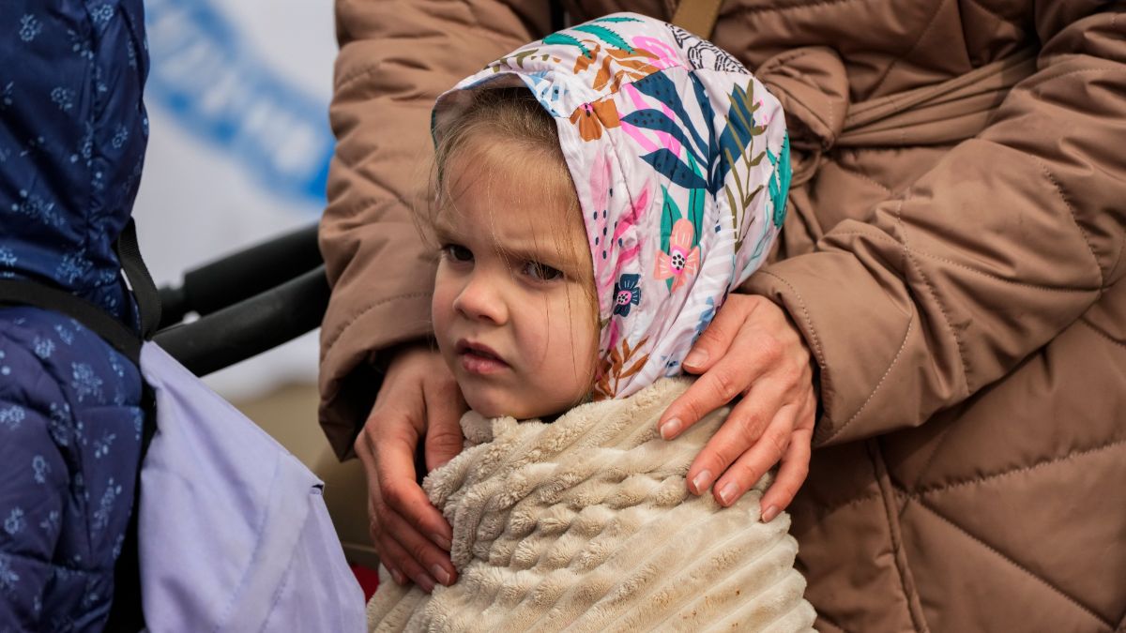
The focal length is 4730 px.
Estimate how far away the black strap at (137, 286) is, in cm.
226.4
